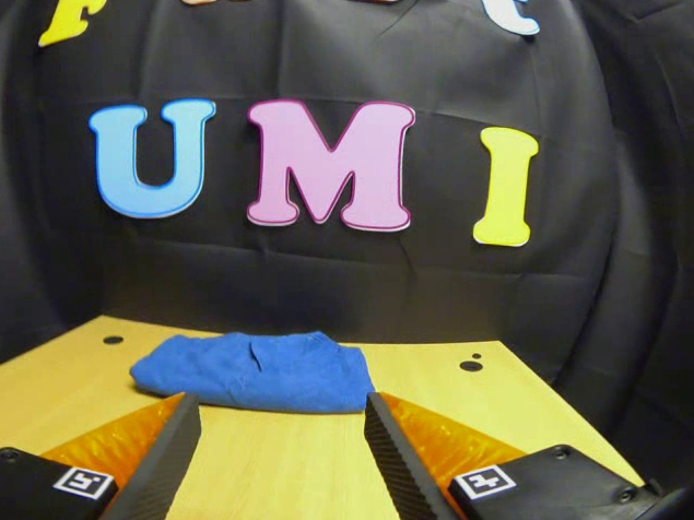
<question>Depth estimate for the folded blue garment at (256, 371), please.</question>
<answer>Roughly 0.657 m from the viewpoint.</answer>
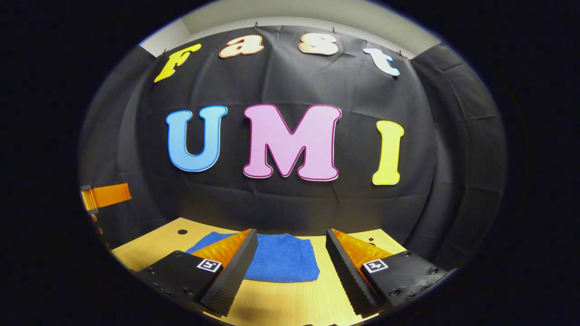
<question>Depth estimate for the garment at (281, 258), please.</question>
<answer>Roughly 0.426 m from the viewpoint.</answer>
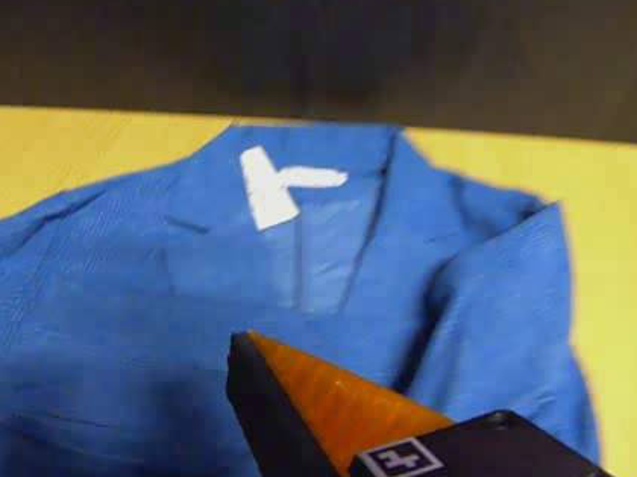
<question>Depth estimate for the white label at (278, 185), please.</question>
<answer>Roughly 0.389 m from the viewpoint.</answer>
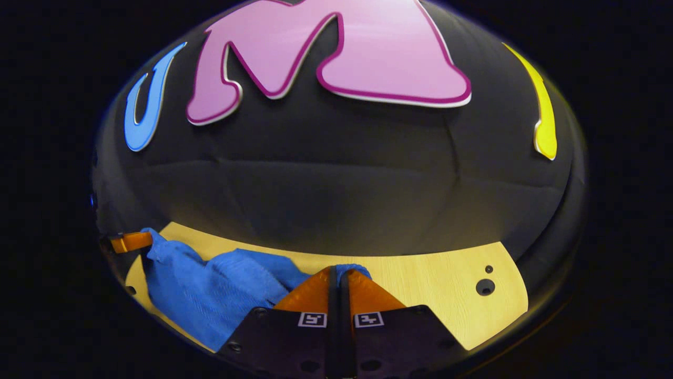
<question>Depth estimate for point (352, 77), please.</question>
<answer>Roughly 0.145 m from the viewpoint.</answer>
